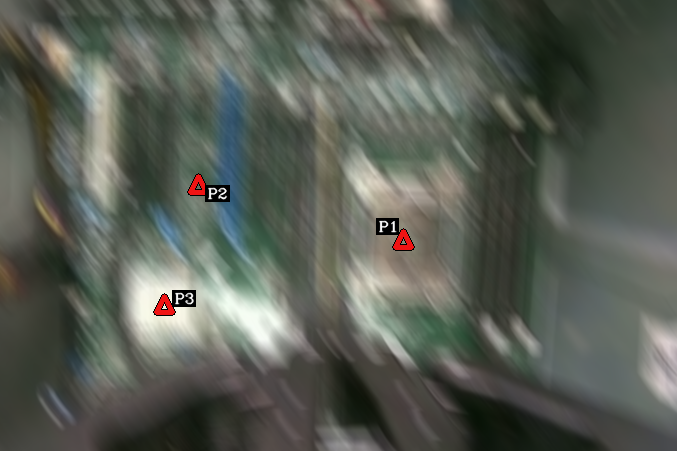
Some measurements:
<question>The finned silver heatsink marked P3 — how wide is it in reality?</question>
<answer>4.8cm</answer>
